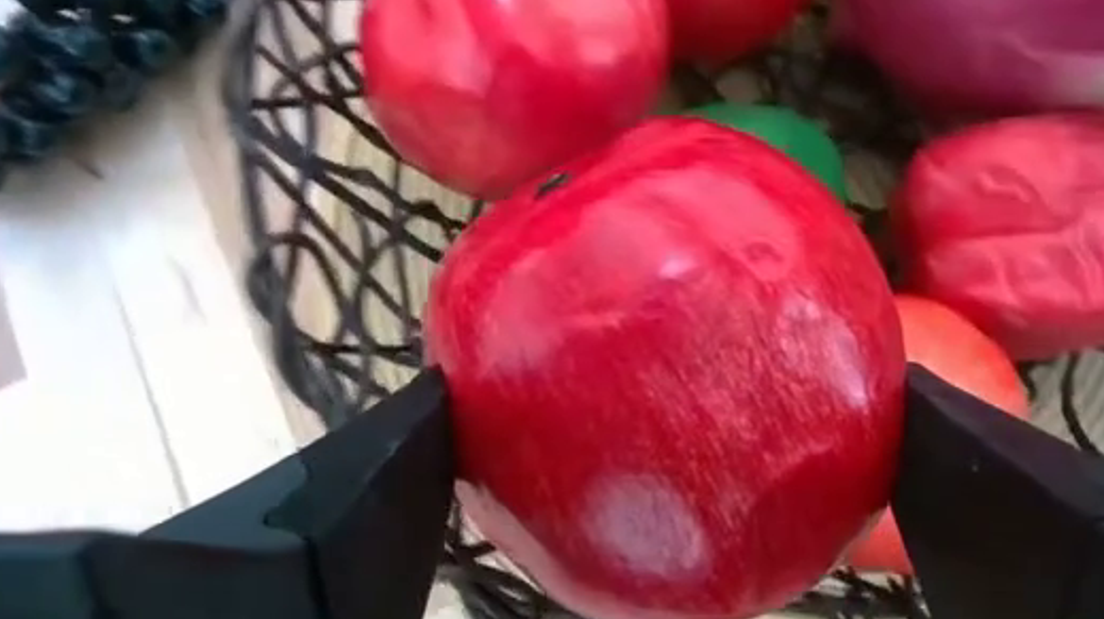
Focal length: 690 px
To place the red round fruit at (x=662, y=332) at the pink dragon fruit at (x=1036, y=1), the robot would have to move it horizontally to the right in the image.
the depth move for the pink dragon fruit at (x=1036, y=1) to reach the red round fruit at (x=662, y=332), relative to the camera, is closer
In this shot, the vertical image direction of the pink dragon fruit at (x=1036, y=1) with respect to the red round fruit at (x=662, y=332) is up.
